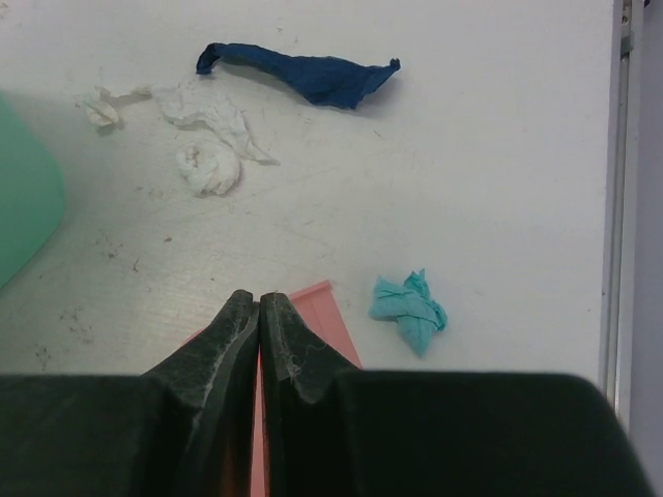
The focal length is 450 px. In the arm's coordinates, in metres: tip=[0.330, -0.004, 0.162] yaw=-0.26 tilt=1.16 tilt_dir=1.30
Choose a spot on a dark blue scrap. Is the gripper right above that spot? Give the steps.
Dark blue scrap: at (333, 82)
Where the gripper would land: (257, 342)
Offset right in the image ≈ 0.058 m
Offset up in the image ≈ 0.197 m
Image right, in the arm's axes = (cos(yaw), sin(yaw)) = (cos(-0.26), sin(-0.26)) = (0.966, -0.257)
Image up, in the arm's axes = (-sin(yaw), cos(yaw)) = (0.257, 0.966)
Move = offset right × image right + offset up × image up = 0.058 × (0.966, -0.257) + 0.197 × (0.257, 0.966) = (0.107, 0.175) m
Target = tip + move = (0.330, -0.004) + (0.107, 0.175) = (0.437, 0.171) m
Distance to move = √(0.107² + 0.175²) = 0.205 m
Lined up (within 0.02 m)? 0.205 ≥ 0.02, so no
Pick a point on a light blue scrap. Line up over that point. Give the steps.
Light blue scrap: at (403, 304)
Where the gripper would land: (257, 342)
Offset right in the image ≈ 0.096 m
Offset up in the image ≈ 0.024 m
Image right, in the arm's axes = (cos(yaw), sin(yaw)) = (cos(-0.26), sin(-0.26)) = (0.966, -0.257)
Image up, in the arm's axes = (-sin(yaw), cos(yaw)) = (0.257, 0.966)
Move = offset right × image right + offset up × image up = 0.096 × (0.966, -0.257) + 0.024 × (0.257, 0.966) = (0.099, -0.001) m
Target = tip + move = (0.330, -0.004) + (0.099, -0.001) = (0.429, -0.005) m
Distance to move = √(0.099² + (-0.001)²) = 0.099 m
Lined up to begin with (within 0.02 m)? 0.099 ≥ 0.02, so no
